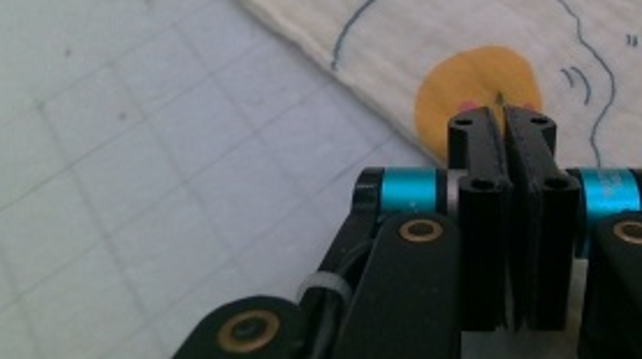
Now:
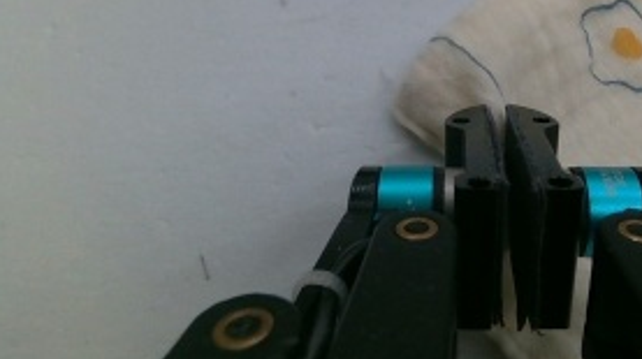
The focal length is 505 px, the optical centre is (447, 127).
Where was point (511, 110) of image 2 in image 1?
on the gripper
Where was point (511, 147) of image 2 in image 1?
on the gripper
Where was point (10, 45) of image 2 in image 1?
out of view
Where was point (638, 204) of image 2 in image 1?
on the gripper
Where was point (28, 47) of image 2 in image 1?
out of view
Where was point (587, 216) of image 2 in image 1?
on the gripper
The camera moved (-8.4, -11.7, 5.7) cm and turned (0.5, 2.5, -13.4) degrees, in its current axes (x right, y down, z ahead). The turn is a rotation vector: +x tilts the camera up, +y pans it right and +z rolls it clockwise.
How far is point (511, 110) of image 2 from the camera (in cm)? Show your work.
Match in image 1: it moves with the camera, so can't triangulate
Estimated depth ≈ 9.9 cm
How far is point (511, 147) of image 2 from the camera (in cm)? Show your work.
Match in image 1: it moves with the camera, so can't triangulate
Estimated depth ≈ 9.4 cm
